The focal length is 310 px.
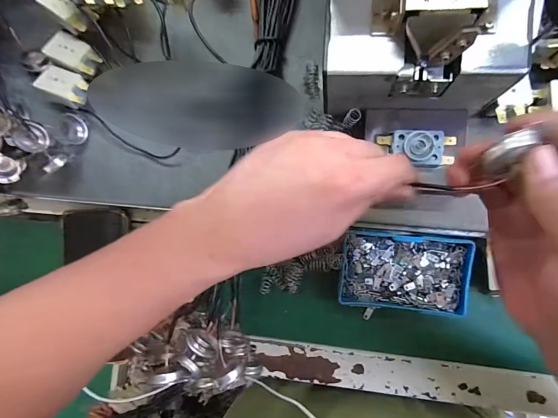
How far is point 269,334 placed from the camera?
1.037 feet

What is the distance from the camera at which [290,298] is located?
0.328 metres

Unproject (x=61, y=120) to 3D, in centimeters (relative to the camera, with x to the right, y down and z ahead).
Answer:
(-21.6, -8.7, 32.3)

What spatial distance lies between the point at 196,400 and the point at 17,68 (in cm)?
68.3

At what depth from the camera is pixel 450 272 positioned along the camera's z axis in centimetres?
27.6

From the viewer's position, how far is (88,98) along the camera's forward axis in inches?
12.28

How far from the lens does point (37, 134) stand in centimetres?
30.9

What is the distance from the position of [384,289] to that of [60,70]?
372mm

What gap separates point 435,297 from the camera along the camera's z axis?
10.87 inches

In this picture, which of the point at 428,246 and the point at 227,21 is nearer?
the point at 428,246

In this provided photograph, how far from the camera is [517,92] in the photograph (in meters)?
0.241

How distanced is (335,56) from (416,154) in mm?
95

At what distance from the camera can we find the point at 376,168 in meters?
0.168

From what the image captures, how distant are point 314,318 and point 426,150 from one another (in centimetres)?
20.7

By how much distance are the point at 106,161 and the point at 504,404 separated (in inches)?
18.11

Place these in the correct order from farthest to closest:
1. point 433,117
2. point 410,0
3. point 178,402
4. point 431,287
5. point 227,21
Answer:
point 178,402 → point 227,21 → point 431,287 → point 433,117 → point 410,0

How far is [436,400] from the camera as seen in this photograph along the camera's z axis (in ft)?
0.929

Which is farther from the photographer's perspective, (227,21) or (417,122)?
(227,21)

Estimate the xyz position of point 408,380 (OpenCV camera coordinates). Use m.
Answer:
(0.129, 0.171, 0.288)

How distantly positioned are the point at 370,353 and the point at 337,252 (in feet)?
0.378

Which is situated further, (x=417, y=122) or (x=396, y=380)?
(x=396, y=380)

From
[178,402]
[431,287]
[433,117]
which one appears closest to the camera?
[433,117]

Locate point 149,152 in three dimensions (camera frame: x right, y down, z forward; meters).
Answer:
(-0.126, -0.055, 0.312)
